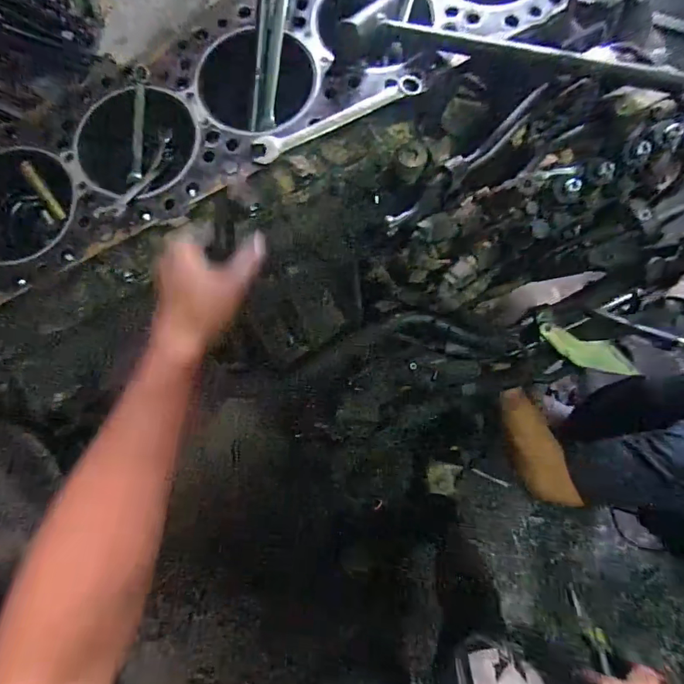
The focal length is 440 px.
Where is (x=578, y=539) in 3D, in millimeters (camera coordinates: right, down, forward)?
(558, 479, 1126)

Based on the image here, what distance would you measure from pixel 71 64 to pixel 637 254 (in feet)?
5.022

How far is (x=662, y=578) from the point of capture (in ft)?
3.620

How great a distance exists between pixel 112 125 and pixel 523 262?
0.532 meters

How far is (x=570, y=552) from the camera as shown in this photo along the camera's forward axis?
112.8cm

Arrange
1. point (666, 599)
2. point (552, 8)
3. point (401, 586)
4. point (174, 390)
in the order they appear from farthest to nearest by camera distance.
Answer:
1. point (666, 599)
2. point (401, 586)
3. point (552, 8)
4. point (174, 390)

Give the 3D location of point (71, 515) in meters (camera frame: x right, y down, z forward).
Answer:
(-0.171, 0.109, 0.257)

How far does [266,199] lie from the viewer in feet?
1.659

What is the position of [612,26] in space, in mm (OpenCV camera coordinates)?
(295, -351, 537)

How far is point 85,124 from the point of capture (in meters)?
0.488

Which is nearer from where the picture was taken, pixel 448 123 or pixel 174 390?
pixel 174 390

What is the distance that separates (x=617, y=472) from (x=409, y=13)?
1.020 meters

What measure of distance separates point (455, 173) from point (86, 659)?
0.532 metres

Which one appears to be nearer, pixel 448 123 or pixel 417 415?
pixel 448 123

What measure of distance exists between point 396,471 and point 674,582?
0.868 m

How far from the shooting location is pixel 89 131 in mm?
492

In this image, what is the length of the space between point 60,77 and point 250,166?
1195 millimetres

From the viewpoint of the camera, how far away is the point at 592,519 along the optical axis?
44.18 inches

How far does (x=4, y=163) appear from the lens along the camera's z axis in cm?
52.1

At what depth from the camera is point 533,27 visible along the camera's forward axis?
52.7cm

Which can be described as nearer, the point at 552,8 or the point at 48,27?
the point at 552,8

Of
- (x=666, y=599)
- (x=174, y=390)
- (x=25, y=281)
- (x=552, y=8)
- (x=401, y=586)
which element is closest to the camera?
(x=174, y=390)

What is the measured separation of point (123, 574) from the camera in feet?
0.865
